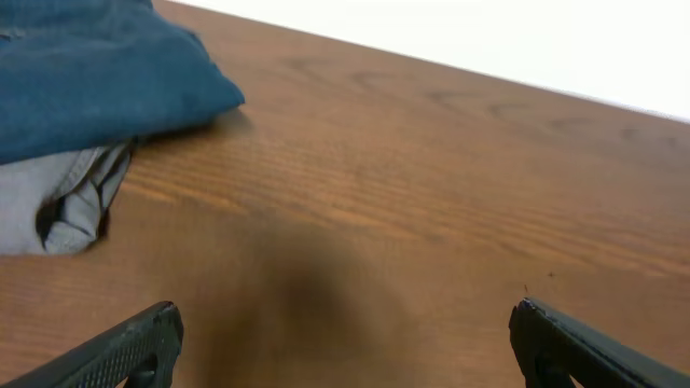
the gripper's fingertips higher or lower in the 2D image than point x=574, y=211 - lower
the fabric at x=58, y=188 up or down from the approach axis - down
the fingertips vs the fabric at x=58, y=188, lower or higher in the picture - lower
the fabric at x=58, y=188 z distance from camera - 23.1 centimetres
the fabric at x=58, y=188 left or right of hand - left
